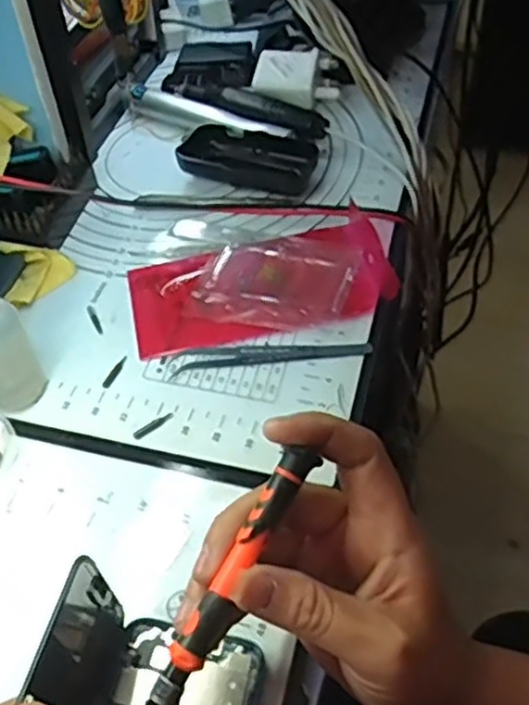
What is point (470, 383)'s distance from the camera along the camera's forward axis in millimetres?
1340

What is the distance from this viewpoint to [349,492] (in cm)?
30.6

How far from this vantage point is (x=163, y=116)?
633 mm

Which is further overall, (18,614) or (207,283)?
(207,283)

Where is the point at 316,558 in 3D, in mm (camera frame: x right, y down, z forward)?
(22, 90, 316)

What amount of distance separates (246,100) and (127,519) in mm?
385

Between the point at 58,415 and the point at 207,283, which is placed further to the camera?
the point at 207,283

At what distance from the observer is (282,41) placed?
672mm

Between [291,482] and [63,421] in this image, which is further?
[63,421]

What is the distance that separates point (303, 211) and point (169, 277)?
0.351 feet

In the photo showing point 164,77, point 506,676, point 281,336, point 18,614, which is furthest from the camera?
point 164,77

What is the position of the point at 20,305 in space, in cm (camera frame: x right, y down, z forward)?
(-17.0, -3.3, 49.0)

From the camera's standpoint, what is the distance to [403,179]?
0.56 metres

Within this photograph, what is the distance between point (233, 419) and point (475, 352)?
3.400 feet

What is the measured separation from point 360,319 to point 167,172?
0.731ft

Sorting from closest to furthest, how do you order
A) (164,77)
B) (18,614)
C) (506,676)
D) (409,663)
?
(409,663)
(506,676)
(18,614)
(164,77)

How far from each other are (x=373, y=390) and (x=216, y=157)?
276 mm

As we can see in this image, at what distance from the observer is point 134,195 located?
0.58m

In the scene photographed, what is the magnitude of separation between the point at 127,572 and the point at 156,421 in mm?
96

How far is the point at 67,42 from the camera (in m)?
0.53

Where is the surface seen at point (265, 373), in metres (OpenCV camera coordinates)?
(0.000, 0.013, 0.450)

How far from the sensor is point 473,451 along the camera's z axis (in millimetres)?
1267

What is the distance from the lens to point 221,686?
0.32 metres
